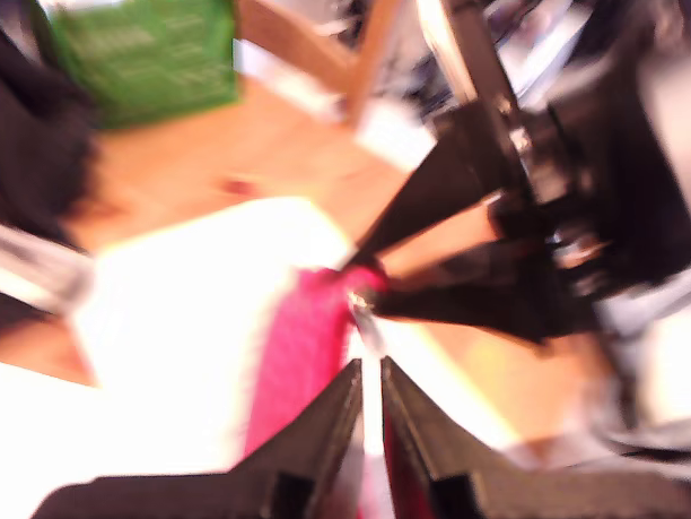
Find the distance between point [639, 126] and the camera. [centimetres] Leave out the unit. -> 12.0
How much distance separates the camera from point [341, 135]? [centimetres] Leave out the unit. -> 55.2
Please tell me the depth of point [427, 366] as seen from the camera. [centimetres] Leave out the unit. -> 38.1
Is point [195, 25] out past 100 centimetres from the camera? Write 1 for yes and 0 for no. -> 0
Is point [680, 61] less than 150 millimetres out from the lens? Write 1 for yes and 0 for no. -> 1
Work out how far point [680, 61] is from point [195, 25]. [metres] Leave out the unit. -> 0.442
